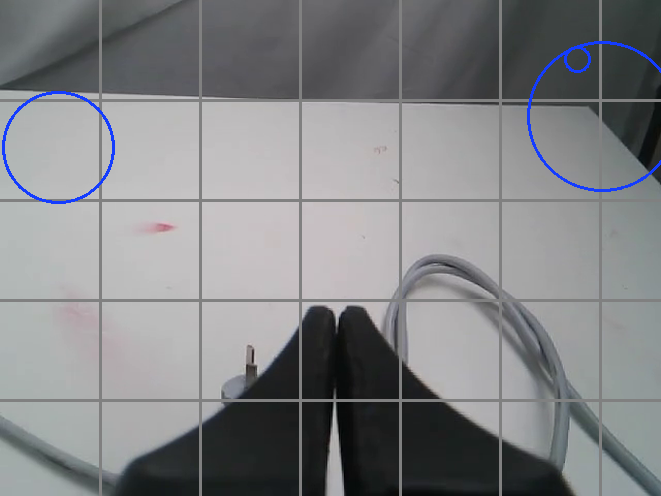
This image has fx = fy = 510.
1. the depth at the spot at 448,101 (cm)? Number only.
98
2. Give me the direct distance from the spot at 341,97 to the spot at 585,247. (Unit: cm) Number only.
62
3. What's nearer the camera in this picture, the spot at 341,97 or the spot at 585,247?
spot at 585,247
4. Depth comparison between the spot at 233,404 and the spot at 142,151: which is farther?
spot at 142,151
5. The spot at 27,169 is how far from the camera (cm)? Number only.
51
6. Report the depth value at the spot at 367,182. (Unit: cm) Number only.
51
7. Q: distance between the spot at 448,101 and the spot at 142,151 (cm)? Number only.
63
